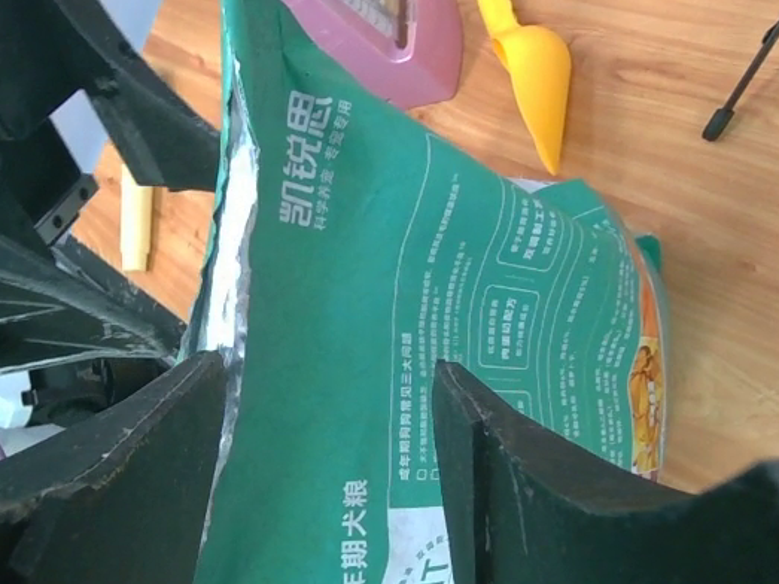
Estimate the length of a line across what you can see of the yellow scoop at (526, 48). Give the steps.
Actual size ≈ 4.5 cm
Endpoints: (501, 59), (559, 35)
Apparent size = √((559 − 501)² + (59 − 35)²) = 63 px
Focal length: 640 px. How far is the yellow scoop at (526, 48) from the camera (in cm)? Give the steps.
Distance = focal length × actual size / apparent size = 640 × 4.5 / 63 = 45.7 cm
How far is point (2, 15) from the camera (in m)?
0.236
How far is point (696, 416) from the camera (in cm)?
40.7
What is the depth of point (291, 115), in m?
0.168
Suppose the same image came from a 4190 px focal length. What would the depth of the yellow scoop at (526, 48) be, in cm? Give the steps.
Distance = focal length × actual size / apparent size = 4190 × 4.5 / 63 = 299.3 cm
